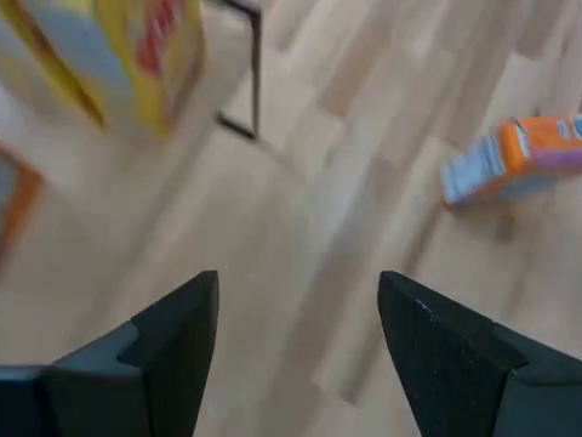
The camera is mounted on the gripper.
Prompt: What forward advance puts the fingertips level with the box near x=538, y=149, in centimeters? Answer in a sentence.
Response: Depth-wise, along the approach, the box near x=538, y=149 lies in front of the fingers by 18.4 cm.

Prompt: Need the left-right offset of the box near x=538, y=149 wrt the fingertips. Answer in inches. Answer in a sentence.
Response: Laterally, the box near x=538, y=149 lies away from the gripper tips by 7.2 in to the right.

